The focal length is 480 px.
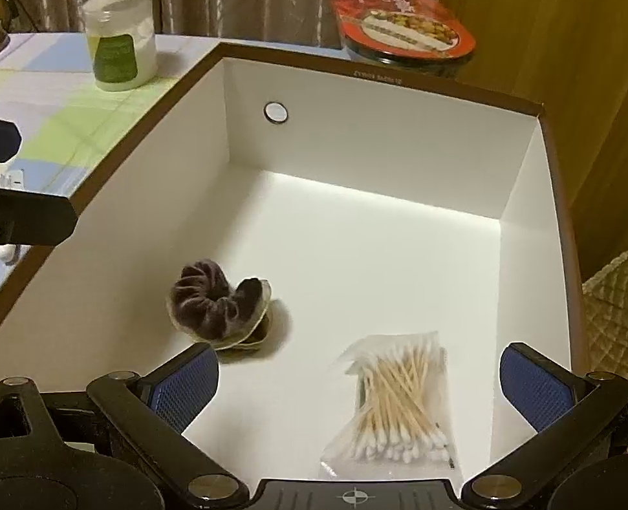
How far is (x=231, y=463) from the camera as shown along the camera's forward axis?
249 millimetres

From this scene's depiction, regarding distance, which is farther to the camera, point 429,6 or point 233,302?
point 429,6

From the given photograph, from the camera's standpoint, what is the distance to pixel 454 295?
13.01 inches

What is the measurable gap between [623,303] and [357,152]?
1.871ft

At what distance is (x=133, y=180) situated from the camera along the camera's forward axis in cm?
26.5

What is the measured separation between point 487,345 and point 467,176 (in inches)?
5.21

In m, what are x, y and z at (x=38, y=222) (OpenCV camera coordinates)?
(-0.095, -0.010, 0.146)

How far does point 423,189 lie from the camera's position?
377 millimetres

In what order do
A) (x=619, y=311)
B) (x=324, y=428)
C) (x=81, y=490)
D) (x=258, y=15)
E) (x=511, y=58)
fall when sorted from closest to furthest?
(x=81, y=490)
(x=324, y=428)
(x=511, y=58)
(x=619, y=311)
(x=258, y=15)

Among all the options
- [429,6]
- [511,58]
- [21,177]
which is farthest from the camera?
[511,58]

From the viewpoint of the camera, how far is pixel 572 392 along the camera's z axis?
3.51 inches

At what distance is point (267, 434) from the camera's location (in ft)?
0.860

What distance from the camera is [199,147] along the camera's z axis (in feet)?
1.131

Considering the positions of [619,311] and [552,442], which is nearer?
[552,442]

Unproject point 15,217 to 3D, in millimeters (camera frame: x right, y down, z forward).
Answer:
(-99, -11, 137)

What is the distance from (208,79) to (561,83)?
1.639ft

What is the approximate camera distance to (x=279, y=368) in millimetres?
290

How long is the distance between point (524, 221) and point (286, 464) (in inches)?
8.40

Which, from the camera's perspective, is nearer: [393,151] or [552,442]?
[552,442]

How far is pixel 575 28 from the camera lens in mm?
513

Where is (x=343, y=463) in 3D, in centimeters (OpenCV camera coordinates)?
(1.4, 11.3, 24.5)

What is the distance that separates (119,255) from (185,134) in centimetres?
9.7

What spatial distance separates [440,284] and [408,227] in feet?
0.189
